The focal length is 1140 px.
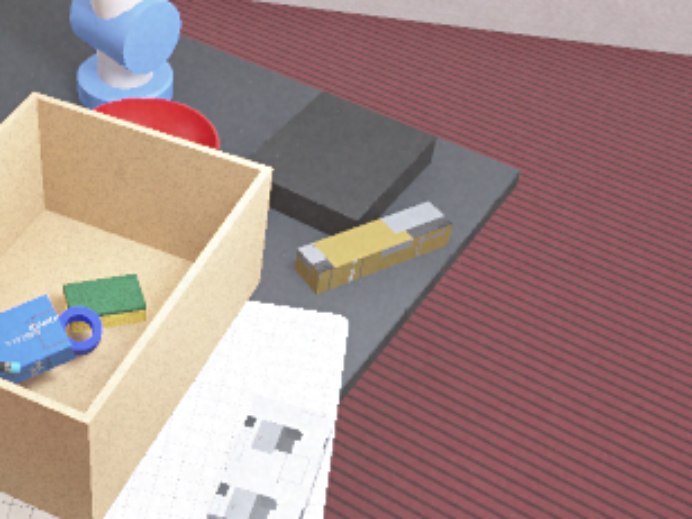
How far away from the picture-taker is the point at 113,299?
1263 mm

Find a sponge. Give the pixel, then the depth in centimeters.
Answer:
(106, 299), 126.1 centimeters

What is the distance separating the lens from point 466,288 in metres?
2.702

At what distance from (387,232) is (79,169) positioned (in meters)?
0.374

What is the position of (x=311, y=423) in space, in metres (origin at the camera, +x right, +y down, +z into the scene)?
(-0.035, 0.166, 1.164)

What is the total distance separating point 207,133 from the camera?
1472mm

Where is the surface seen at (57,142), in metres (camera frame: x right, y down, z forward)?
(-0.338, -0.140, 1.321)

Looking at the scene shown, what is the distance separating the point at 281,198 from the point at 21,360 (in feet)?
1.401

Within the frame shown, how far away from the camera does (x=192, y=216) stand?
1.317 metres

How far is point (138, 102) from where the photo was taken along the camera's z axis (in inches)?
58.82

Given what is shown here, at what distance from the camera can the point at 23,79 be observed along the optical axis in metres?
1.602

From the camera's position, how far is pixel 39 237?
1361 millimetres

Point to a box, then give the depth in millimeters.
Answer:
[270, 477], 1107 millimeters

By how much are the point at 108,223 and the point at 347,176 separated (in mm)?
303

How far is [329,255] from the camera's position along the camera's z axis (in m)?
1.355
